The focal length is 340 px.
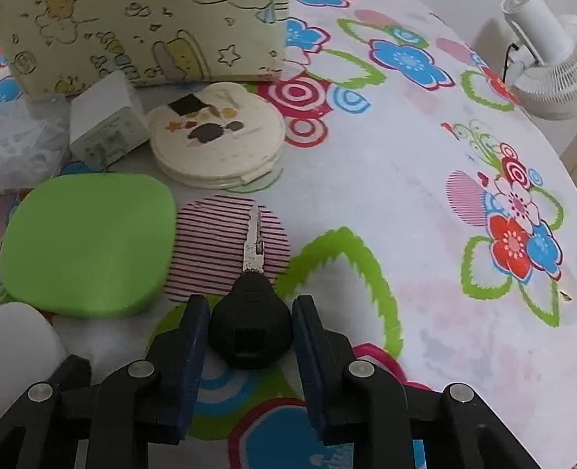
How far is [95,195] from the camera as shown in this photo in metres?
0.14

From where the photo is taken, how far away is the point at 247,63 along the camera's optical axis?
196mm

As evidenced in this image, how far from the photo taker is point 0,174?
0.14m

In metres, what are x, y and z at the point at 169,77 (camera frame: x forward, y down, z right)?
(0.195, -0.104, -0.077)

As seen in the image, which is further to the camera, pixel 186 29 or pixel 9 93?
pixel 9 93

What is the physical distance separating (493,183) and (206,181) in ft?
0.59

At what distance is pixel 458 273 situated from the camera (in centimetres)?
15.2

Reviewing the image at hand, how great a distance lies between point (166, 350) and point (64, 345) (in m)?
0.07

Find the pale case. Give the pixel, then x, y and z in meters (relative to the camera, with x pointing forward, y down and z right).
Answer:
[5,355], at (0.087, 0.048, -0.105)

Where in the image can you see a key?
(250, 329)

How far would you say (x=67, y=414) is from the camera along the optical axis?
0.06 meters

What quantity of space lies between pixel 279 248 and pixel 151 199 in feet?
0.21

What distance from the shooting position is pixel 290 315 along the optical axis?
4.85 inches

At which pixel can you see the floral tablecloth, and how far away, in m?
(389, 186), 0.176 m

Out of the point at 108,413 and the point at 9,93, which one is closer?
the point at 108,413

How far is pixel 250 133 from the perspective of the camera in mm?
174

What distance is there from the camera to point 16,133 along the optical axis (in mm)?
155

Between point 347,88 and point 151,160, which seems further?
point 347,88

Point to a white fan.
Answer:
[552,66]

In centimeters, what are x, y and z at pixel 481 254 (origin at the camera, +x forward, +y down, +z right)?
(16.0, 1.1, 10.4)

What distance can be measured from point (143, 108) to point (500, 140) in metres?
0.26
